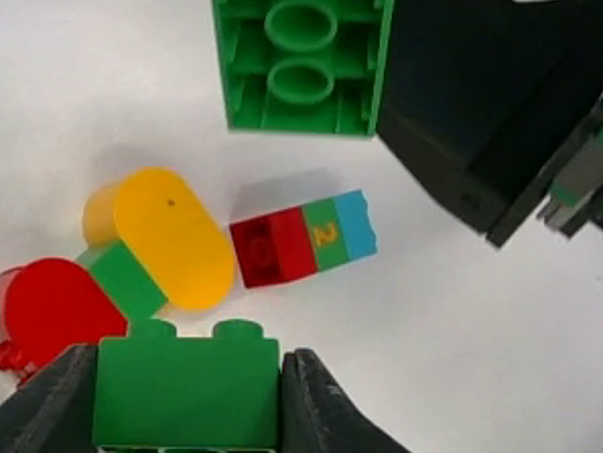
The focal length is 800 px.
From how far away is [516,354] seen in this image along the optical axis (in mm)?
482

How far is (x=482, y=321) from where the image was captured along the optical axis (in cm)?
46.6

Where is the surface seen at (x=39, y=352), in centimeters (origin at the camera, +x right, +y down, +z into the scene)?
(-9.2, 4.4, 27.0)

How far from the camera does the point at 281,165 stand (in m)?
0.392

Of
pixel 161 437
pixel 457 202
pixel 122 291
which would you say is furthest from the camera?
pixel 122 291

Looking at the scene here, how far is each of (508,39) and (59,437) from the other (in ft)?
0.523

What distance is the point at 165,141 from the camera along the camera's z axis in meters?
0.352

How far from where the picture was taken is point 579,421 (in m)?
0.510

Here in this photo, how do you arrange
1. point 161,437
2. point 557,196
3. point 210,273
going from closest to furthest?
1. point 161,437
2. point 557,196
3. point 210,273

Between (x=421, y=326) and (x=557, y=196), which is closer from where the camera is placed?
(x=557, y=196)

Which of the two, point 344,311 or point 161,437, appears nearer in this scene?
point 161,437

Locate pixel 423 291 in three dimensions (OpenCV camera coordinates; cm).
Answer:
(6.5, 3.6, 44.0)

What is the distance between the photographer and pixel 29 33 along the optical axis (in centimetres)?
32.0

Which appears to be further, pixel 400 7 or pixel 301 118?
pixel 400 7

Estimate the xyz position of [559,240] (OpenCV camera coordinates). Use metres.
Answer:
(0.162, 0.010, 0.523)

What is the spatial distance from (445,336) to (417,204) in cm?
7.4

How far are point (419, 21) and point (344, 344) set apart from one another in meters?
0.219

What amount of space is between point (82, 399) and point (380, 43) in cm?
7.9

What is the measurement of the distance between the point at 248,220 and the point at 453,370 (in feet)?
0.536

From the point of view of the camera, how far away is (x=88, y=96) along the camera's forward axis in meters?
0.332

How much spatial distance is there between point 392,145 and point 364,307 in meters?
0.214

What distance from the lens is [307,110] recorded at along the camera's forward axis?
6.28 inches

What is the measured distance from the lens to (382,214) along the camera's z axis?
1.408ft
